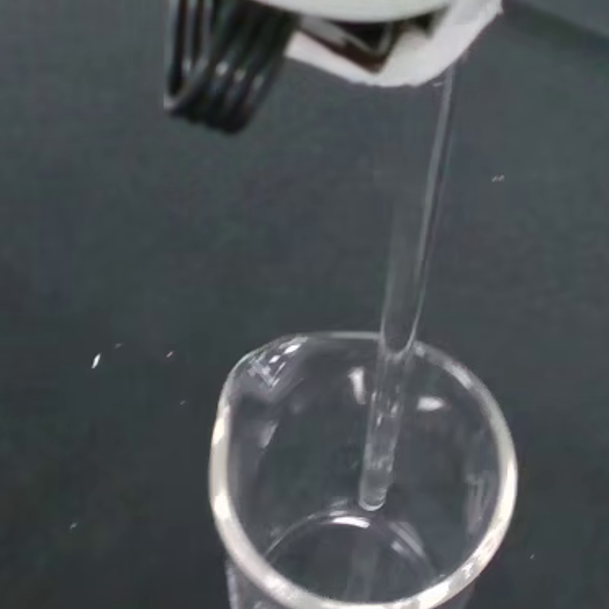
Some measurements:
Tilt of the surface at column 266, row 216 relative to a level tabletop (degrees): 0
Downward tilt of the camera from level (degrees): 56
